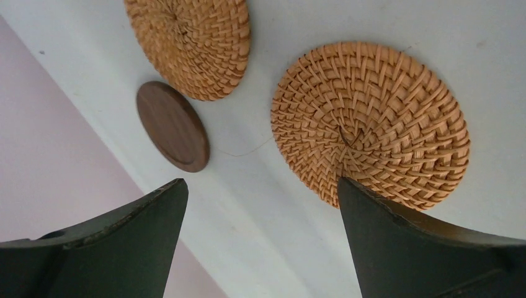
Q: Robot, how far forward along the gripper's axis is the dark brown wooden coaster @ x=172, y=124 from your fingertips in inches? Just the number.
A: 3.3
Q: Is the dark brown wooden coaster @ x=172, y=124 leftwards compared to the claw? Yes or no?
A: yes
